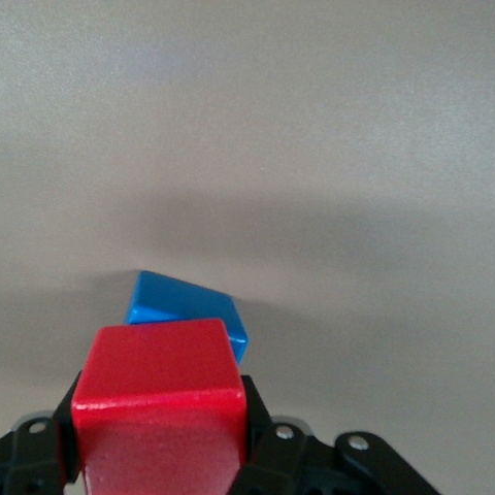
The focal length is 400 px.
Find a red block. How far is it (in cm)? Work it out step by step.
Pixel: (160, 402)
Edges: (71, 407), (245, 407)
Span in pixels = 245 - 71 = 174 px
True span: about 5.1 cm
Depth = focal length * true span / span in pixels = 400 * 5.1 / 174 = 11.7 cm
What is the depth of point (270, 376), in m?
0.220
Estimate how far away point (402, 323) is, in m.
0.217
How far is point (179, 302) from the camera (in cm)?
17.7
